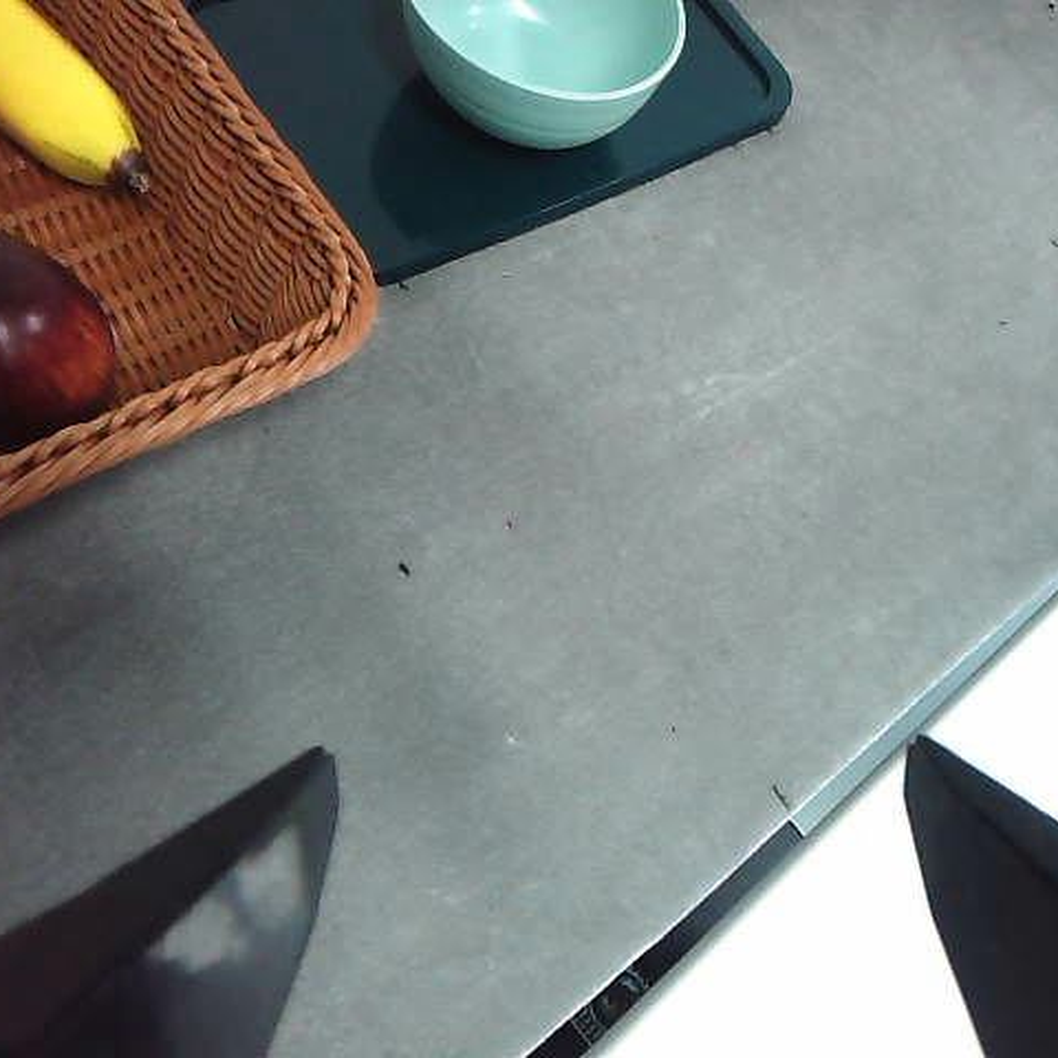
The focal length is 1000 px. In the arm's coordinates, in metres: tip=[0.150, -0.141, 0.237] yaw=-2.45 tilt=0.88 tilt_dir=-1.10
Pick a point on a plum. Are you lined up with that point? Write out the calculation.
Plum: at (3, 333)
Spot straight below the gripper: (452, 951)
Gap right in the image ≈ -0.143 m
Gap up in the image ≈ 0.149 m
Image right, in the arm's axes = (cos(yaw), sin(yaw)) = (cos(-2.45), sin(-2.45)) = (-0.770, -0.638)
Image up, in the arm's axes = (-sin(yaw), cos(yaw)) = (0.638, -0.770)
Move = gap right × image right + gap up × image up = -0.143 × (-0.770, -0.638) + 0.149 × (0.638, -0.770) = (0.205, -0.023) m
Goal = tip + move = (0.150, -0.141) + (0.205, -0.023) = (0.355, -0.164) m
Length of the move = √(0.205² + (-0.023)²) = 0.206 m
Lined up (within 0.02 m)? 0.206 ≥ 0.02, so no
